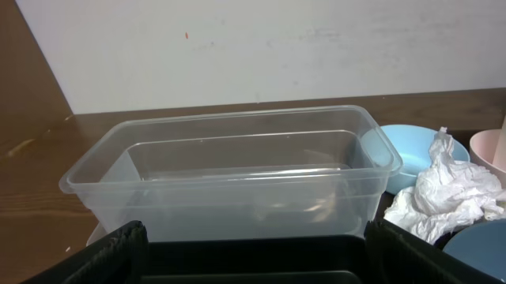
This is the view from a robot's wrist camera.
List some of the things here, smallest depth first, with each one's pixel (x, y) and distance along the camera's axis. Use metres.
- black plastic tray: [337, 259], 0.243 m
- crumpled white plastic bag: [451, 194], 0.247 m
- pink bowl: [483, 144], 0.332 m
- clear plastic container: [128, 134], 0.342 m
- light blue bowl: [413, 143], 0.363 m

